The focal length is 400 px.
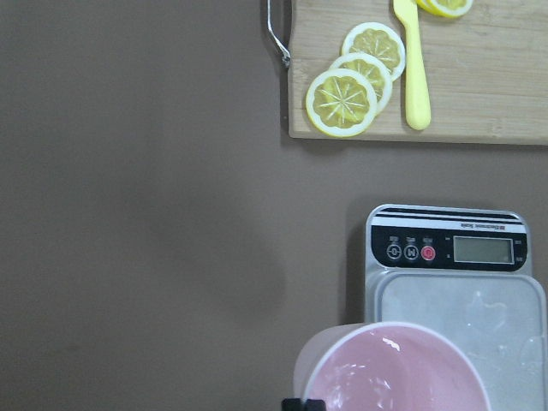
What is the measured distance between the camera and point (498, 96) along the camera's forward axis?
358 millimetres

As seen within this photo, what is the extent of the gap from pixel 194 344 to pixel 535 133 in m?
0.348

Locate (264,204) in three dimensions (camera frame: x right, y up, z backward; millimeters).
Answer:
(-8, 3, -328)

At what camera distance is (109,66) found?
325 mm

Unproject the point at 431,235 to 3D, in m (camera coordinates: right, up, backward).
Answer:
(0.127, -0.023, -0.323)

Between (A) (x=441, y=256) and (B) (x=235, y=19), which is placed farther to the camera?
(B) (x=235, y=19)

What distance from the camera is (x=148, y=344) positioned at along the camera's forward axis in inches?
11.79

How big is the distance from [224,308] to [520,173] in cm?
29.5

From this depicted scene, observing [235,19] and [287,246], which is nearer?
[287,246]

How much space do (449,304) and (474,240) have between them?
6.4 centimetres

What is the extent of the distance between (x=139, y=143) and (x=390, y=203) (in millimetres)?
215

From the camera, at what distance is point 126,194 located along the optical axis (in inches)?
12.31

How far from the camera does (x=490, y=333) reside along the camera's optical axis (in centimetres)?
30.1

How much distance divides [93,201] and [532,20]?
16.80 inches

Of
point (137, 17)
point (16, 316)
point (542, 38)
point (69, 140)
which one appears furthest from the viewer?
point (542, 38)

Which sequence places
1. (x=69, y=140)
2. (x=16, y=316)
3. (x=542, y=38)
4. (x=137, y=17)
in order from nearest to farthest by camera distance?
(x=16, y=316) < (x=69, y=140) < (x=137, y=17) < (x=542, y=38)

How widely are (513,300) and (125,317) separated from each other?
29.8 centimetres

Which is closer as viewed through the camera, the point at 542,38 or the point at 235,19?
the point at 235,19

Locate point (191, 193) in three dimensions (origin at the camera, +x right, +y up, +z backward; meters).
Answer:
(-0.067, 0.012, -0.320)

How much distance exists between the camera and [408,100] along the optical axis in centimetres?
33.4

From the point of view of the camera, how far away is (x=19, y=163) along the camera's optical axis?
30.4 cm

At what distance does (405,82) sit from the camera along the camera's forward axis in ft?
1.123

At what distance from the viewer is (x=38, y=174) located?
30.5 centimetres
